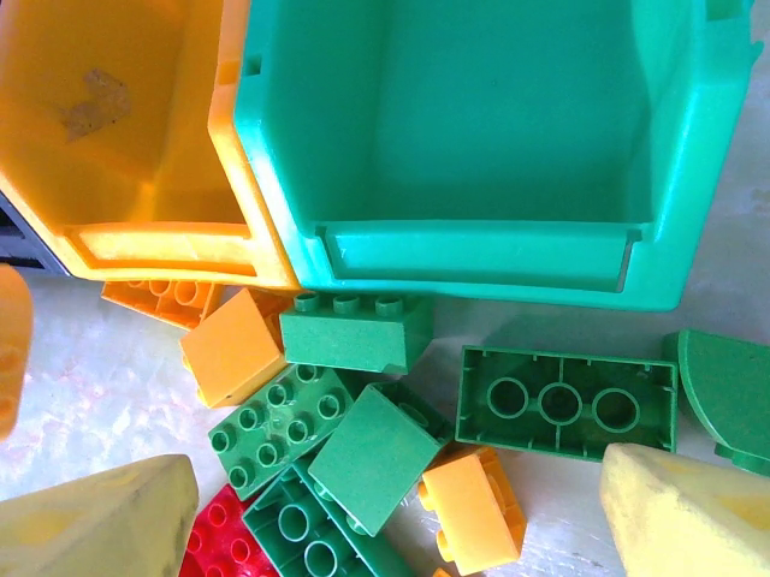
- Looking at this image, is the green lego @ <568, 405> too wide for a gripper whose fingers open to 6 cm?
A: No B: Yes
- A
- Someone wants to drag the green container @ <479, 149> to the green brick @ <345, 331>. Do they drag it right or left in the picture?
A: left B: right
- A
- Could you check if the green brick @ <345, 331> is to the left or right of the green lego @ <568, 405> in this image?
A: left B: right
- A
- Would the green brick @ <345, 331> be narrow enough to fit between fingers spread 3.7 cm apart?
A: No B: Yes
- B
